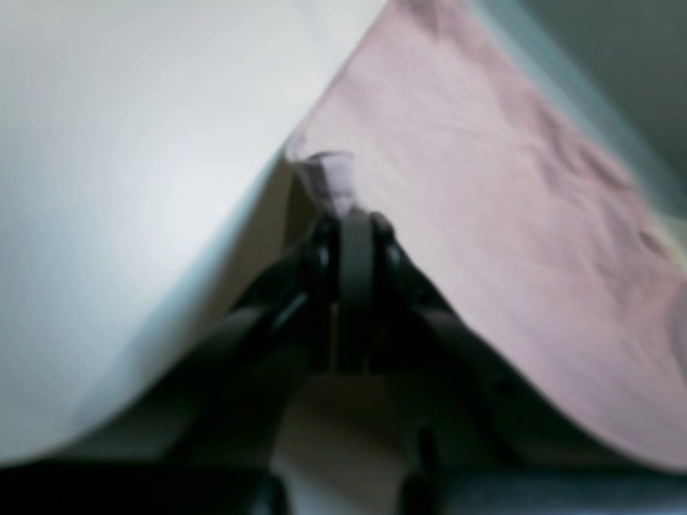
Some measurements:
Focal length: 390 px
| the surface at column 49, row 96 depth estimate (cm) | 20.9 |
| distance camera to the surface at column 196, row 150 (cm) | 23.7 |
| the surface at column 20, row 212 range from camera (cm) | 18.6 |
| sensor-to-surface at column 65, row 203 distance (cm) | 19.6 |
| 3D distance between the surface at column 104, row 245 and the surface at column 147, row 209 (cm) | 2.9 |
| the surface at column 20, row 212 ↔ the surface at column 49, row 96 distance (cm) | 6.9 |
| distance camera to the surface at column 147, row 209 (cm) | 21.4 |
